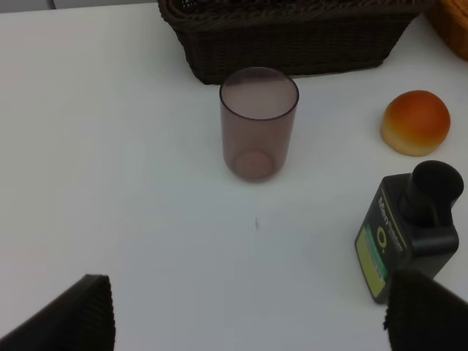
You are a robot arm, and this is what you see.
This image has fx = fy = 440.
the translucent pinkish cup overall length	10.6 centimeters
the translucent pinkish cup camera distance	35.3 centimeters
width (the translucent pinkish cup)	6.1 centimeters
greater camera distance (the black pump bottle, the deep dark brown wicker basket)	the deep dark brown wicker basket
